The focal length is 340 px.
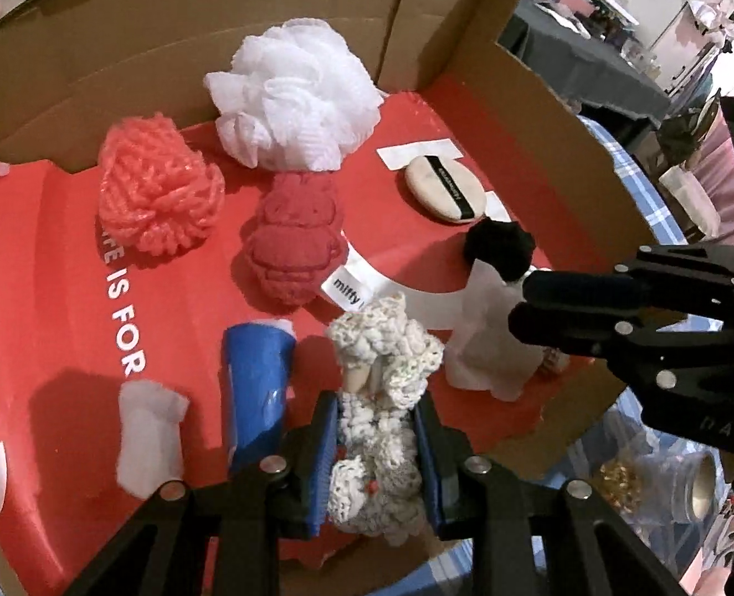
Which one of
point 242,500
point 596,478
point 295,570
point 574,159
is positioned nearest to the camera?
point 242,500

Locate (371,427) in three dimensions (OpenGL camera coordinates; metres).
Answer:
(0.002, -0.042, -0.104)

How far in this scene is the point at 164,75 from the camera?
142 mm

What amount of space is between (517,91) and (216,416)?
0.895 feet

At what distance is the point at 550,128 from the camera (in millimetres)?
187

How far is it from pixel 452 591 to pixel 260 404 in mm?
134

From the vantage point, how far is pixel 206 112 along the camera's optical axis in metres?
0.18

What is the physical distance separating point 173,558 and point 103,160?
0.516 feet

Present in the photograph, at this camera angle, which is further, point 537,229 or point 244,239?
point 537,229

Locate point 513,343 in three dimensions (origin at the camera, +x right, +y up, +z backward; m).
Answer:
(0.066, -0.020, -0.143)

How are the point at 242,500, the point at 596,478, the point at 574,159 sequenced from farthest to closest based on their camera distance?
the point at 574,159, the point at 596,478, the point at 242,500

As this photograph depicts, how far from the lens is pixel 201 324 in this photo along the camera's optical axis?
0.472ft

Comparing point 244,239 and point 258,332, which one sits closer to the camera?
point 258,332

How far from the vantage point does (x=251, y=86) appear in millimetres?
139

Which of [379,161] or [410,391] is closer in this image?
[410,391]

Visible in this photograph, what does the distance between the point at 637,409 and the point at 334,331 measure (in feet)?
0.77

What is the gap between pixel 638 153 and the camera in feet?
5.75

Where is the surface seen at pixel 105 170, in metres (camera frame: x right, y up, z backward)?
(-0.117, 0.059, -0.111)

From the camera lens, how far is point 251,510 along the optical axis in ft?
0.20

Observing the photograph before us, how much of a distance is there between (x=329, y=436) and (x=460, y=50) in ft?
0.95

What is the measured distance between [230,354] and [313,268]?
4.9cm

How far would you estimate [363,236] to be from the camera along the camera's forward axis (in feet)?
0.60

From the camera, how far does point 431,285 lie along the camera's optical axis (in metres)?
0.18
